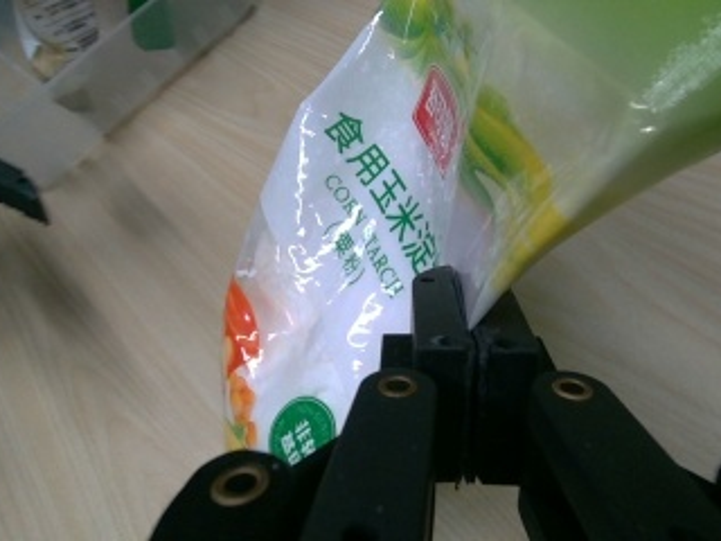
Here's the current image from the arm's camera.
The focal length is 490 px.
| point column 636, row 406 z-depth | 0.161 metres |
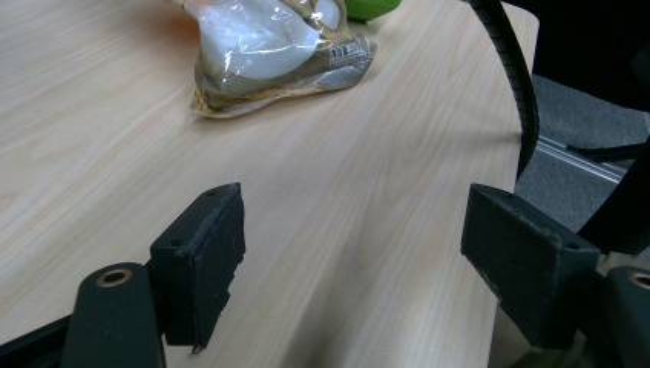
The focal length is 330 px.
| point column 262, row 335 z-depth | 0.143 metres |
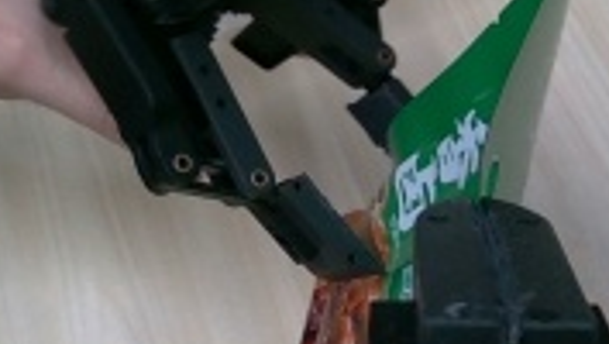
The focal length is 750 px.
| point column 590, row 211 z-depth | 0.307 metres |
